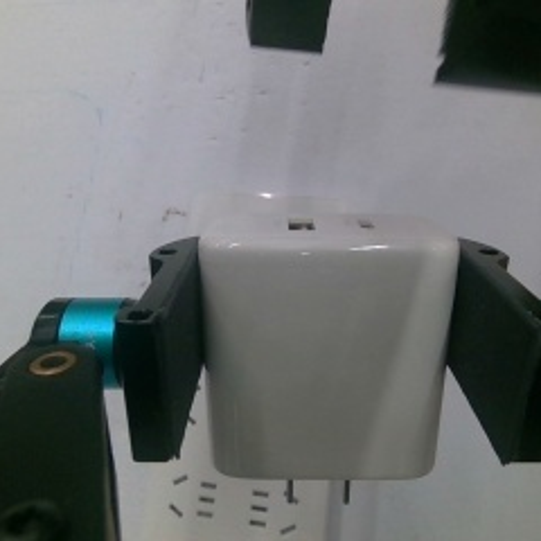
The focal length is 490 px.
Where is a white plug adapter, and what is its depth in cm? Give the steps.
Pixel: (330, 285)
Edges: (208, 347), (442, 347)
Size in the image = 442 - 208 = 234 px
Real size ≈ 5.0 cm
Distance from the camera = focal length * real size / size in the image = 490 * 5.0 / 234 = 10.5 cm
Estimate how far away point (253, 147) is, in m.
0.308
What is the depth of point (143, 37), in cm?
35.1
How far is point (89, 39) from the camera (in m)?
0.358
